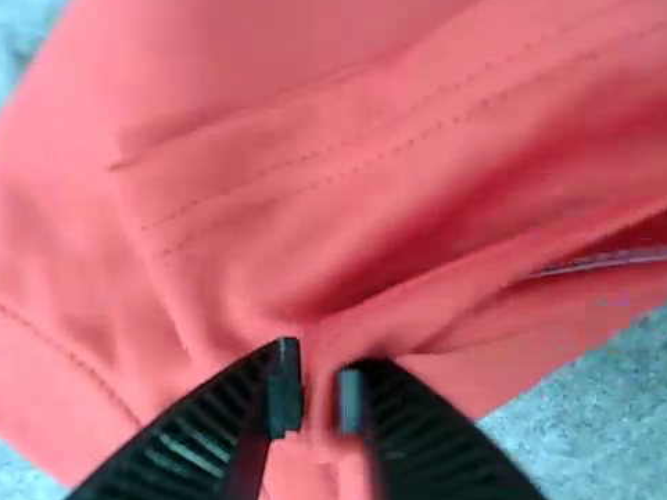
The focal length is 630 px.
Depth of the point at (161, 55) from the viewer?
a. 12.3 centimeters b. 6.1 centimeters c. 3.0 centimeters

a

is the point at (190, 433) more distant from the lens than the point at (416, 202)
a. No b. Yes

a

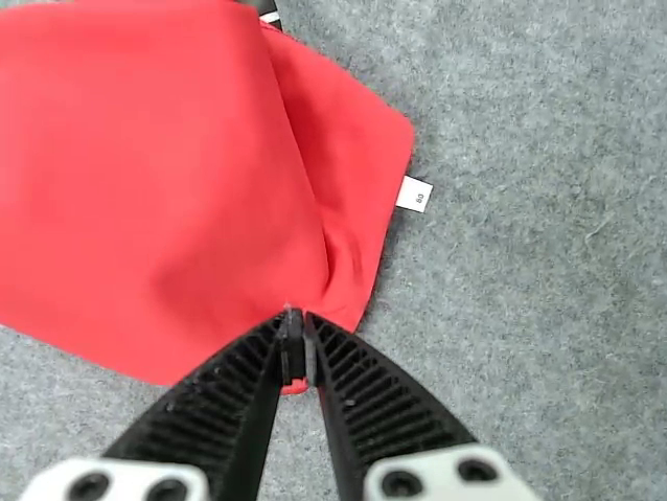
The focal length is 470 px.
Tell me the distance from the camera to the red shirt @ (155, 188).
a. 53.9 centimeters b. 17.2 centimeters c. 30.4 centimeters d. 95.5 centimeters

b

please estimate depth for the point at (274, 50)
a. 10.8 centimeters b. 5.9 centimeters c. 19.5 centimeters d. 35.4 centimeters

c

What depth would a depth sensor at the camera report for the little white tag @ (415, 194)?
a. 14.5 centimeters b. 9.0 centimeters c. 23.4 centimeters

c

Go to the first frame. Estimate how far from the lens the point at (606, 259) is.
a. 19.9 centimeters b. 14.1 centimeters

b

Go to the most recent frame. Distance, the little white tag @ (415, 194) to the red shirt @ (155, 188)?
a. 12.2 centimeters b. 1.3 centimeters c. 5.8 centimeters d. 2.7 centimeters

a

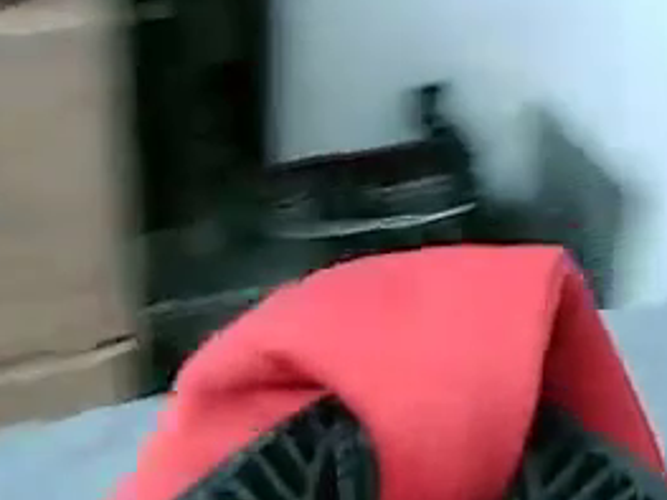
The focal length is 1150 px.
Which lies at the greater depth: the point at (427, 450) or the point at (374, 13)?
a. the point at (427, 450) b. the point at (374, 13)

b

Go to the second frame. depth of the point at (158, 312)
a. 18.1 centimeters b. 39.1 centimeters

a

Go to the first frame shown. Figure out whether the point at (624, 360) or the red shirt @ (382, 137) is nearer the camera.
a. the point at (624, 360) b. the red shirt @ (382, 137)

b

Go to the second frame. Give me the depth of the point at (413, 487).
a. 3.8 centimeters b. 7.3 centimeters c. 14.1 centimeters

b

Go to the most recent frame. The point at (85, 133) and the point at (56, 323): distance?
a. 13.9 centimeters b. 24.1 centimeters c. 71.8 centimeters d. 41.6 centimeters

b

